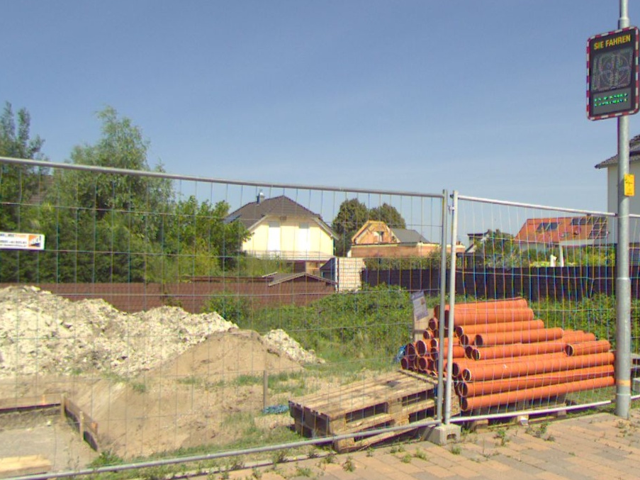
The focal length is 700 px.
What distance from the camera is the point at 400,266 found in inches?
1380

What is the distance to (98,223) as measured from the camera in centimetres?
3307

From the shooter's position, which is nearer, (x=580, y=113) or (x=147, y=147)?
(x=580, y=113)

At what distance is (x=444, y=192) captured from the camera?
5706 millimetres

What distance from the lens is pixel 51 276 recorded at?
31.4 m

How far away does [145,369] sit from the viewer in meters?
19.9

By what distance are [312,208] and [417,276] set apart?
26.5 meters

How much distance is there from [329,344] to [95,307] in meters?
8.56

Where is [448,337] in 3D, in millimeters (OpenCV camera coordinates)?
(1185, 871, 6373)

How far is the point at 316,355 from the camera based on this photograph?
22.7m

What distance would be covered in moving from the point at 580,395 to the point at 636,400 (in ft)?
2.01

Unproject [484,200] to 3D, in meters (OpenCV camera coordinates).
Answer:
(1.43, -0.33, 6.00)

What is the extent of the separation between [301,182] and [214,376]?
46.3 feet

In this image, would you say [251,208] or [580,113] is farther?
[251,208]

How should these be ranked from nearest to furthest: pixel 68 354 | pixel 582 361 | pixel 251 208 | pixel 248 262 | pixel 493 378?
pixel 493 378, pixel 582 361, pixel 68 354, pixel 248 262, pixel 251 208

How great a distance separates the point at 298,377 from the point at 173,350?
14.5 ft

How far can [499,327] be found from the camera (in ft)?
20.7

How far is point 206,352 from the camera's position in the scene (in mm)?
19881

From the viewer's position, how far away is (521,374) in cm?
607

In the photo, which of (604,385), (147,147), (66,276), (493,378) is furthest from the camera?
(147,147)

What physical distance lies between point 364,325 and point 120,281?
13264mm

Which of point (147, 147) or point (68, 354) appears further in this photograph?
point (147, 147)

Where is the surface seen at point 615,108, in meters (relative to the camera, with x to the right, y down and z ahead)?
(2.82, -1.21, 6.56)
